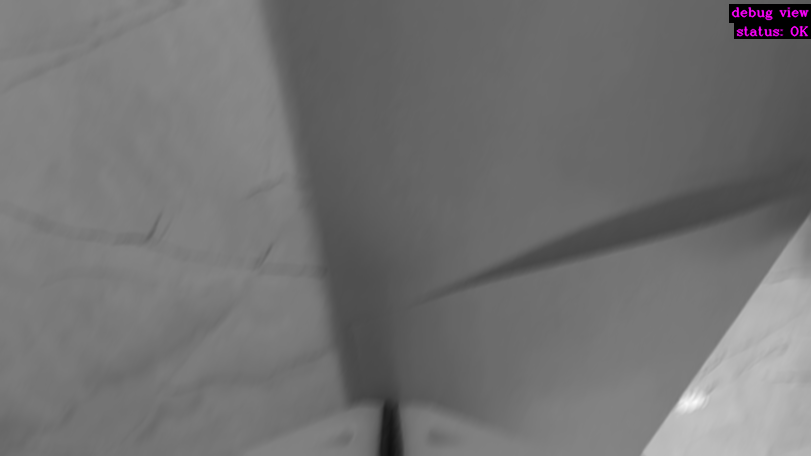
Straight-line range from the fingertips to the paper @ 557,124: 5.5 cm.
